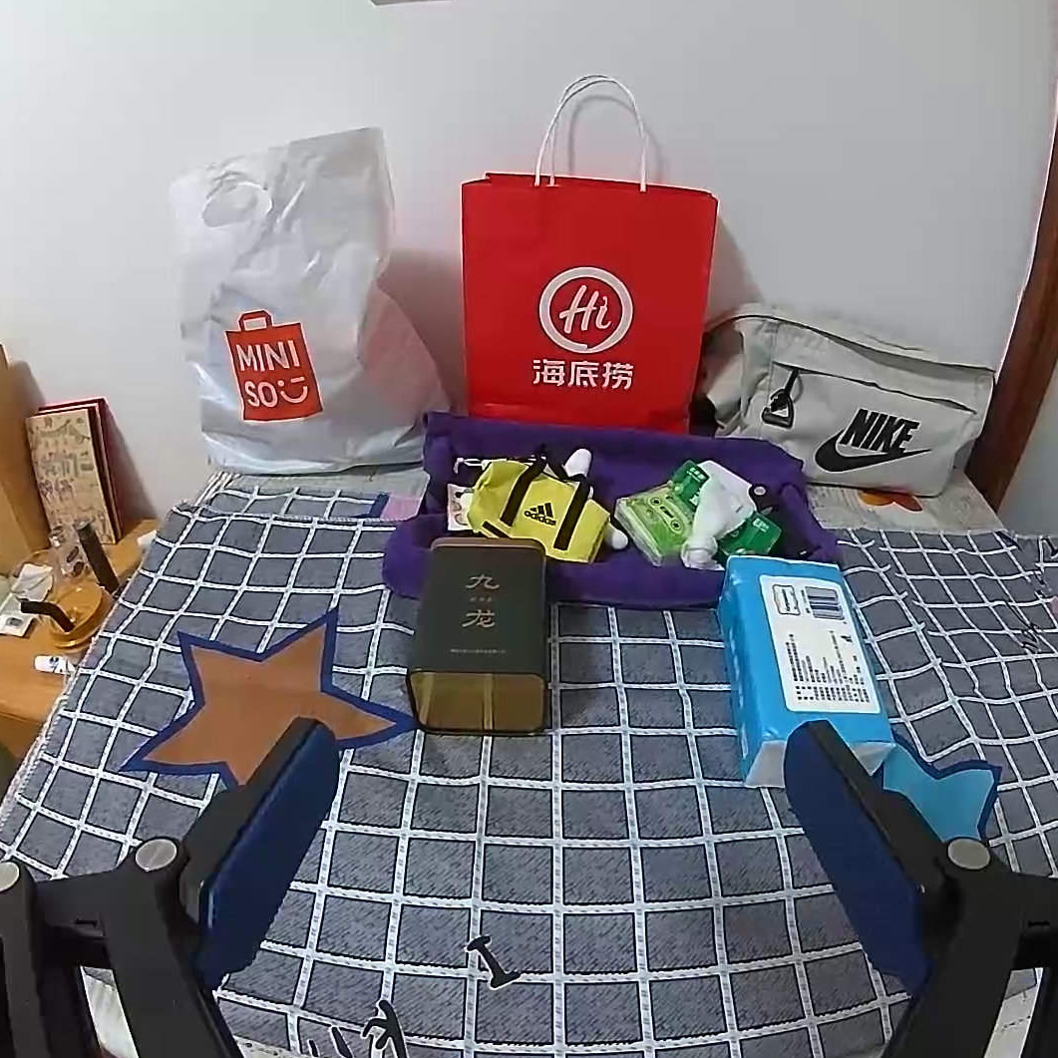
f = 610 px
Input: If a camera's view just spans the book near (480, 648), would the Miniso bag near (308, 364) at that same distance fit inside it too?
[A] yes
[B] no
Output: B
Input: Would placing the Miniso bag near (308, 364) require less free space than placing the book near (480, 648)?
[A] no
[B] yes
Output: A
